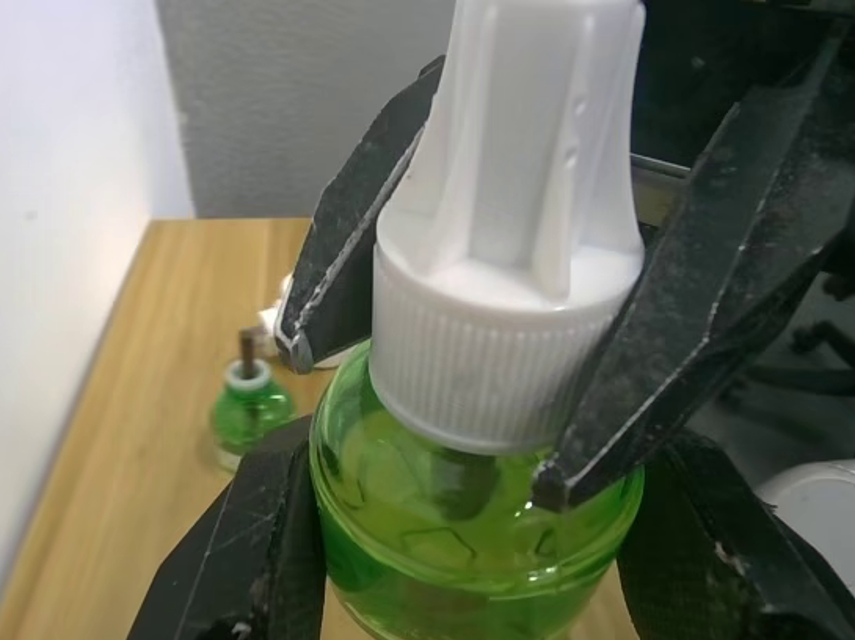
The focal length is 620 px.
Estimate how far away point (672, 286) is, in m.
0.061
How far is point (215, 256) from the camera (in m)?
0.484
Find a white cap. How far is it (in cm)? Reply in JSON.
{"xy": [510, 254], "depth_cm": 5.5}
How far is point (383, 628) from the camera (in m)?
0.077
